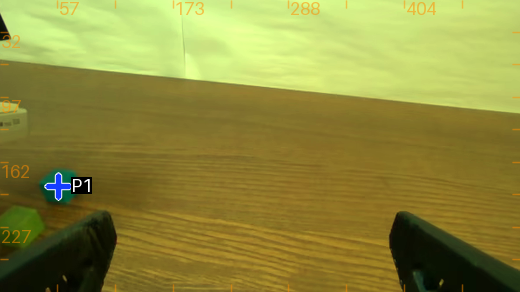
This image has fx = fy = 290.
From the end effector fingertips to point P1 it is twelve inches.
